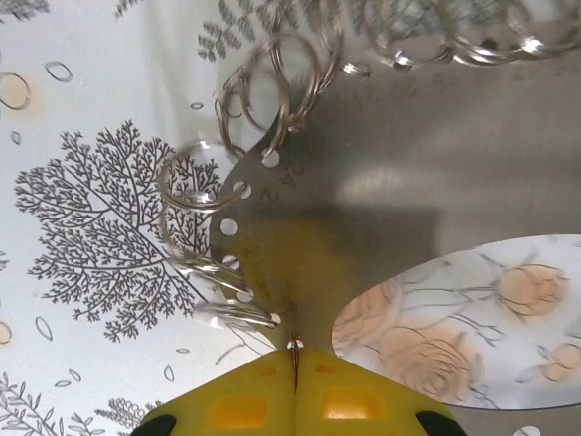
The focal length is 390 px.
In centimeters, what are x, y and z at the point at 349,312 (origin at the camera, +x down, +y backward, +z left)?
(2.7, -11.2, -1.7)

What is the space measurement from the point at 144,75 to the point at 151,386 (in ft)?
0.301

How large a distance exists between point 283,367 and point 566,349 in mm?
91

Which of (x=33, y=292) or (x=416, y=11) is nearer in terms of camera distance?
(x=416, y=11)

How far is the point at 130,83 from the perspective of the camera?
0.098 m

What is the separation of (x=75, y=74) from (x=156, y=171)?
3.1 cm

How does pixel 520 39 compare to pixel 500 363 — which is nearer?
pixel 520 39

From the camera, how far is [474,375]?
0.383 ft

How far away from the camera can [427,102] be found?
0.097 metres

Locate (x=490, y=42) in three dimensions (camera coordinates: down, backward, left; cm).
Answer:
(-4.3, -9.3, -4.8)

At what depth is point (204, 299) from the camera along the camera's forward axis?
0.112m

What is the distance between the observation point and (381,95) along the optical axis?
3.82 inches

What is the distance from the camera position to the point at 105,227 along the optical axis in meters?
0.108

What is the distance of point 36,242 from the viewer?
0.109m

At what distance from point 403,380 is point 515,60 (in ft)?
0.308

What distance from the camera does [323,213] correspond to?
0.105 m
